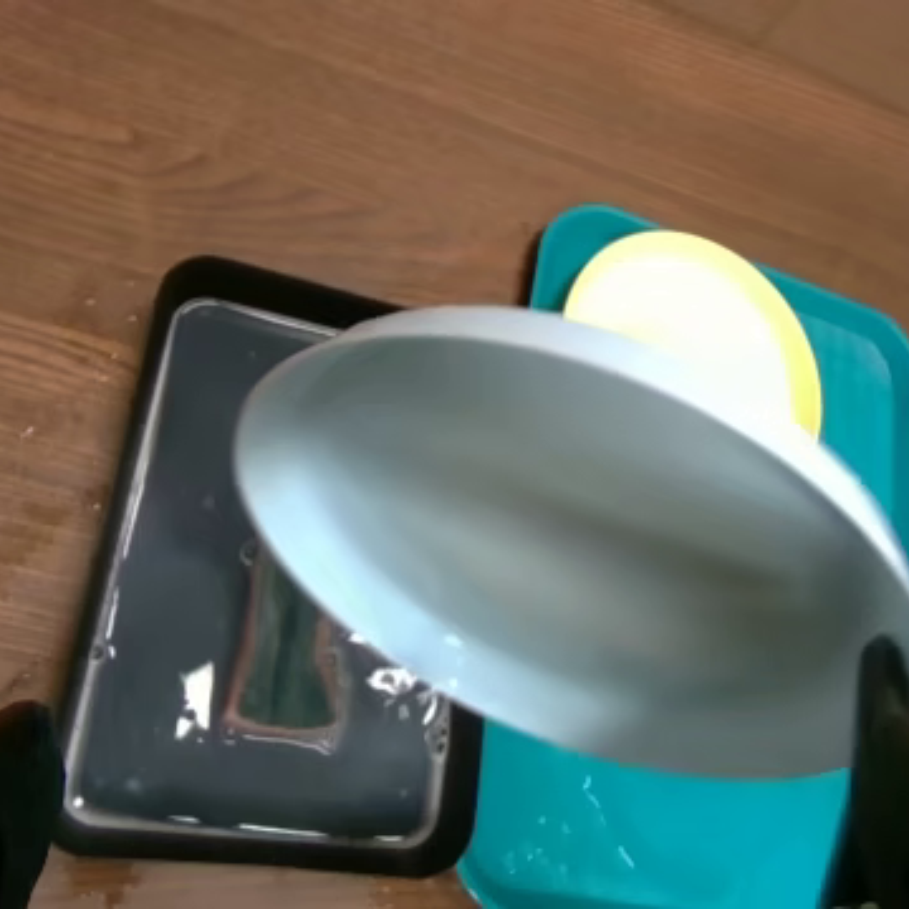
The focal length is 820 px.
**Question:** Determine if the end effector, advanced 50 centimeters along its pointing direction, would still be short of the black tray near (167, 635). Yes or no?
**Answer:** No.

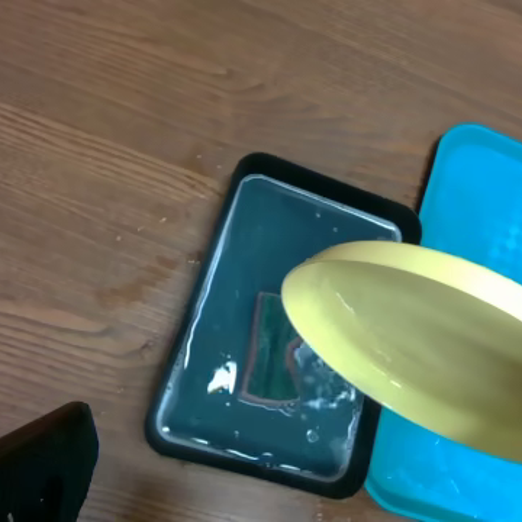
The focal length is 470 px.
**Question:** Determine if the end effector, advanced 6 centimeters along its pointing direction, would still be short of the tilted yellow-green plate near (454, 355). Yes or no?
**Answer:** Yes.

